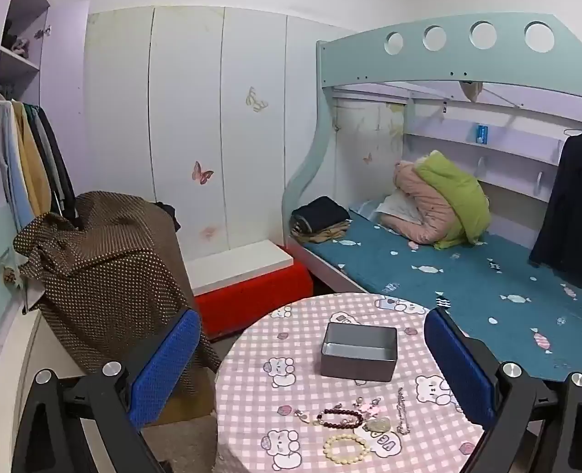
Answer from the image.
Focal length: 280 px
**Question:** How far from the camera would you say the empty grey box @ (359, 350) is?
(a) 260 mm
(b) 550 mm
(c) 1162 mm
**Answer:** b

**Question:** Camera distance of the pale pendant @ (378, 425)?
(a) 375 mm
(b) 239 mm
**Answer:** a

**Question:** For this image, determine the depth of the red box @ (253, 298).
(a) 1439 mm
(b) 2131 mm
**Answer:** a

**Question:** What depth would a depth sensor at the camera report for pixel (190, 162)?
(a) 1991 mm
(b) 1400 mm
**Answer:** b

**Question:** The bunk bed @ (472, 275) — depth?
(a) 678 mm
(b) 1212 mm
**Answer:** b

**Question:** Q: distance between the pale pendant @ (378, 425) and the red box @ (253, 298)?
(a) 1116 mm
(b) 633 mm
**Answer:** a

